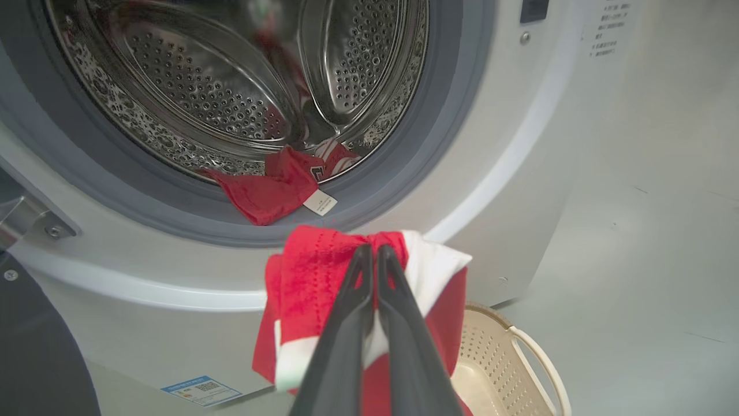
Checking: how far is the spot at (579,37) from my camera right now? About 7.8 inches from the camera.
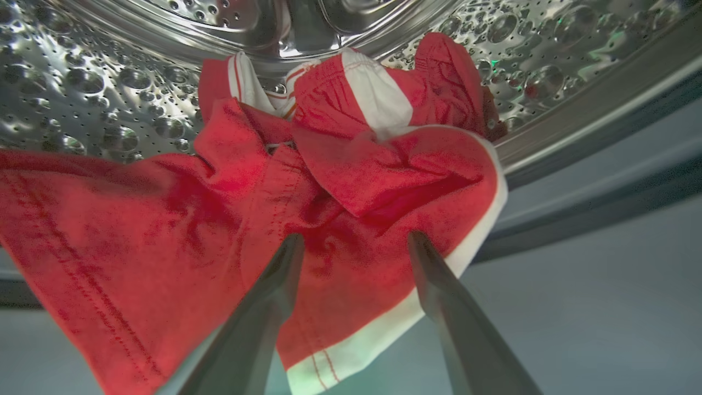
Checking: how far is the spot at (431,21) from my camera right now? About 9.9 inches from the camera.
